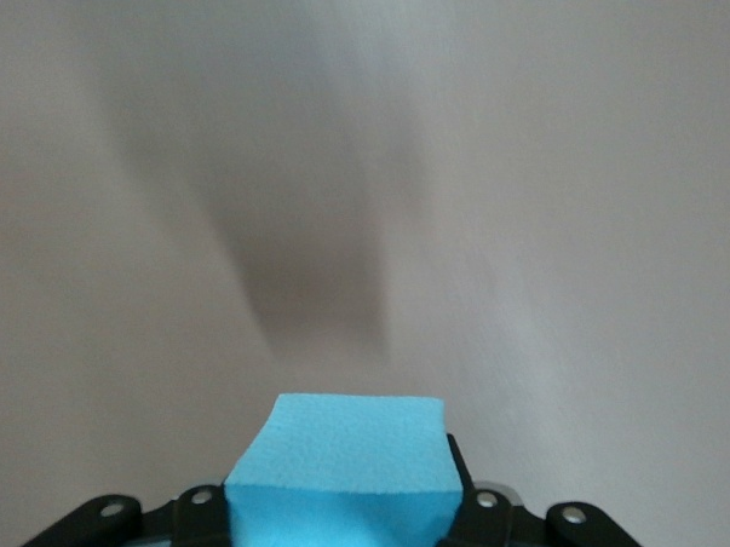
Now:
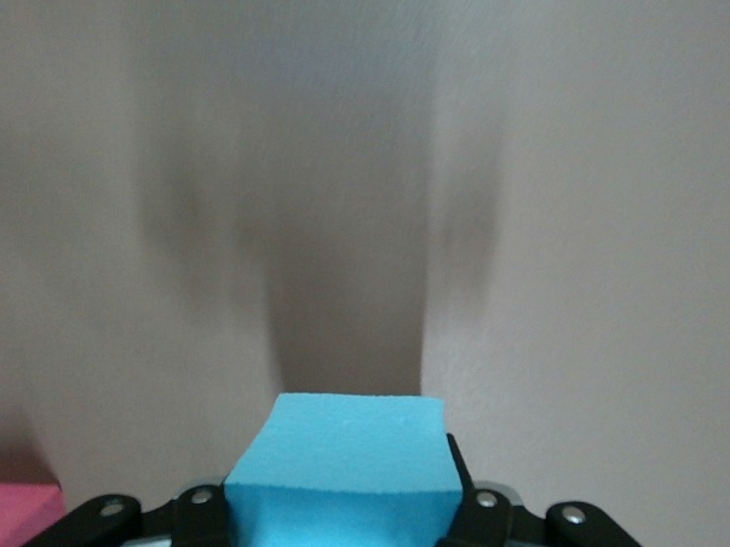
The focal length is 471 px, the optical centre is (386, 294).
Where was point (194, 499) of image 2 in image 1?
on the gripper
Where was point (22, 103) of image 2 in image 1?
[208, 473]
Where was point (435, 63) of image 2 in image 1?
[459, 378]
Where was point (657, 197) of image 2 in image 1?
[645, 409]
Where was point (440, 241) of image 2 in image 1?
[498, 476]
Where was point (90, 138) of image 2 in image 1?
hidden
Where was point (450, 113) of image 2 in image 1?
[480, 403]
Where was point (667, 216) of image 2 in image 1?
[657, 417]
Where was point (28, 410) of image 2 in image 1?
out of view
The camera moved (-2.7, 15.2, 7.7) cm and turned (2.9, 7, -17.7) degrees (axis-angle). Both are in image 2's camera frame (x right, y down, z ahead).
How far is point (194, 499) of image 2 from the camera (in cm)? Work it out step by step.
Match in image 1: it moves with the camera, so can't triangulate
Depth ≈ 11.3 cm
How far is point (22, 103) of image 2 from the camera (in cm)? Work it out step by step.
Match in image 1: (208, 473)
Lens distortion: small
Corrected for the turn = (208, 473) rotated by (-2.9, -7, 17.7) degrees = (80, 435)
Shift in y = 435 - 103 = 332 px
Pixels from centre = 435 - 294 = 141 px
Depth = (focal length × move down - pixels from centre × move ahead) / shift = (471 × 15.2 - 141 × 7.7) / 332 = (7159.2 - 1085.7) / 332 = 6073.5 / 332 = 18.3 cm
